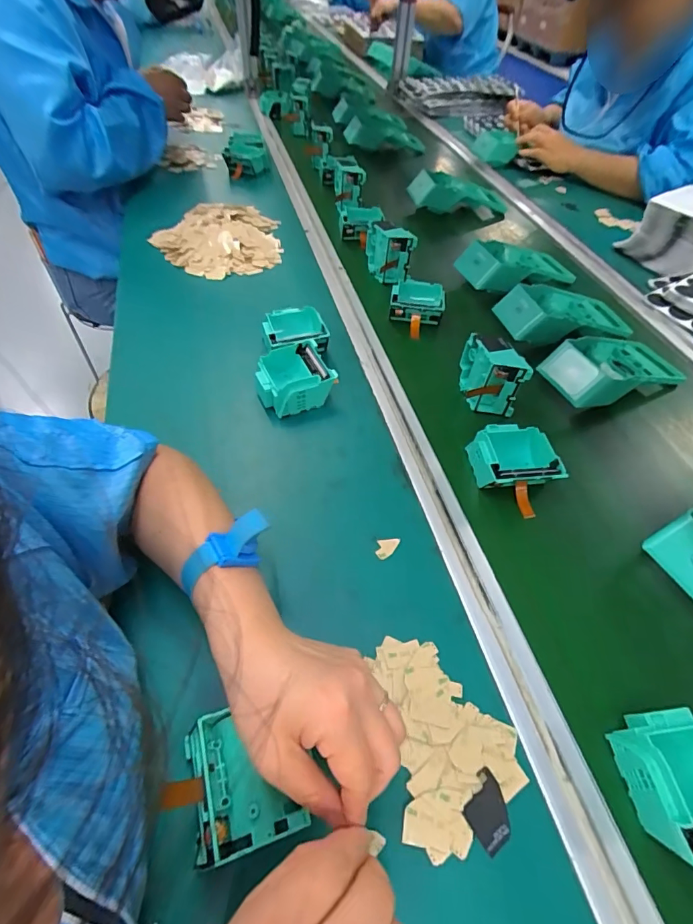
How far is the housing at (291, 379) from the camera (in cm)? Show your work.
Edge pixels: (258, 396), (336, 372)
Actual size ≈ 9.4 cm
Size in the image = √((336 - 258)² + (396 - 372)²) = 82 px
Focal length ≈ 440 px
Depth = focal length · actual size / size in the image = 440 · 9.4 / 82 = 50.4 cm
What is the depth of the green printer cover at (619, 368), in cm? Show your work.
Edge pixels: (536, 369), (684, 377)
Actual size ≈ 18.3 cm
Size in the image = √((684 - 536)² + (377 - 369)²) = 148 px
Depth = focal length · actual size / size in the image = 440 · 18.3 / 148 = 54.4 cm
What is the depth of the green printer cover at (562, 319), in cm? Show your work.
Edge pixels: (494, 315), (618, 315)
Actual size ≈ 17.2 cm
Size in the image = 618 - 494 = 124 px
Depth = focal length · actual size / size in the image = 440 · 17.2 / 124 = 61.0 cm
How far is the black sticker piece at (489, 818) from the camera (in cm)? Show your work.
Edge pixels: (479, 772), (505, 843)
Actual size ≈ 4.9 cm
Size in the image = √((505 - 479)² + (843 - 772)²) = 76 px
Depth = focal length · actual size / size in the image = 440 · 4.9 / 76 = 28.4 cm
